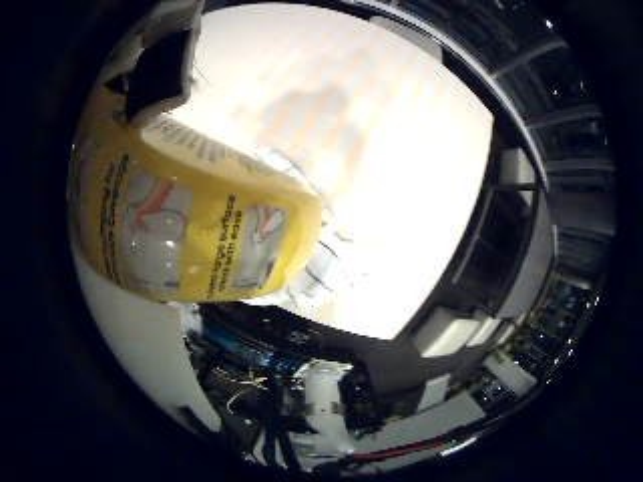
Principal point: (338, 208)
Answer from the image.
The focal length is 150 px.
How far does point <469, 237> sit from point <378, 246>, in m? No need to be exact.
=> 1.36 m
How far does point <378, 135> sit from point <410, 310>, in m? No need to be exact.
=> 0.51 m
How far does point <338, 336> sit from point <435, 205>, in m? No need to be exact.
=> 1.33 m
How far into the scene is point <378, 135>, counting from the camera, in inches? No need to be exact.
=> Point <378, 135> sits about 14 in away.
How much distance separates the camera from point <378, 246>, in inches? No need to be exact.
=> I'd say 14 in.
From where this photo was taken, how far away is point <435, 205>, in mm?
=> 377 mm.
